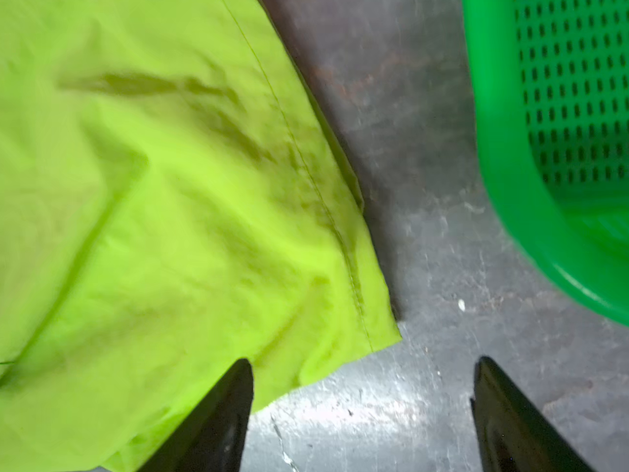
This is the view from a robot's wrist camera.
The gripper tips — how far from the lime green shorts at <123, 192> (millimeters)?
182 millimeters
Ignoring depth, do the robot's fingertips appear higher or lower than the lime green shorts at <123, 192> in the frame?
lower
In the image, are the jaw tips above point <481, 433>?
yes
